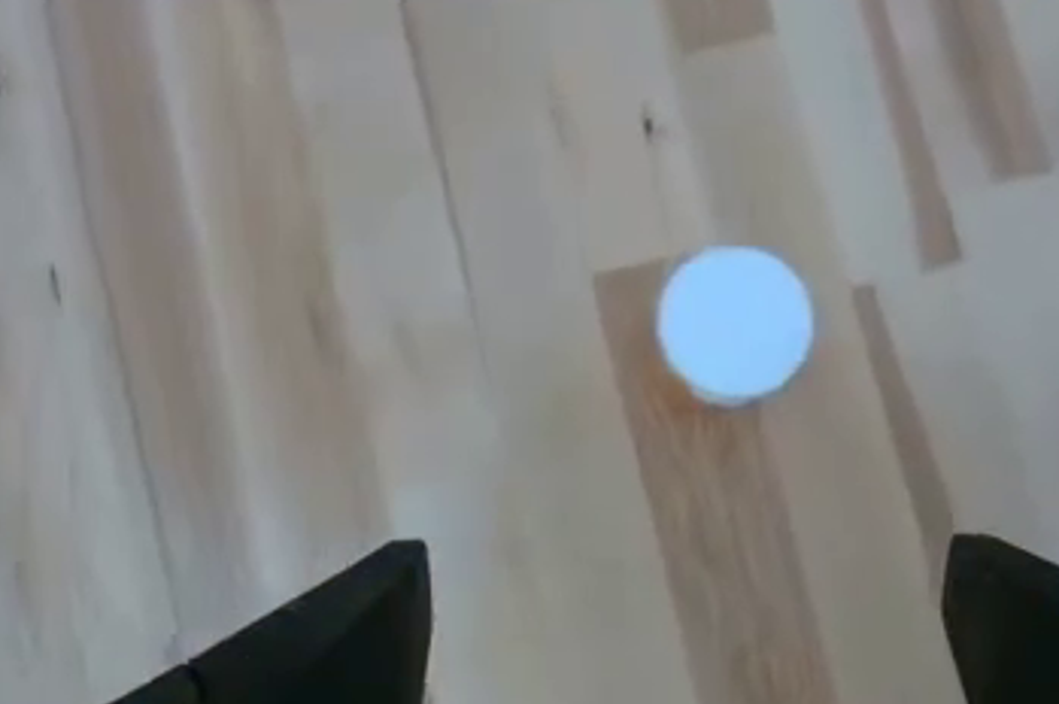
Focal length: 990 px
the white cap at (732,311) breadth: 5 cm
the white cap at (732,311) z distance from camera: 28 cm
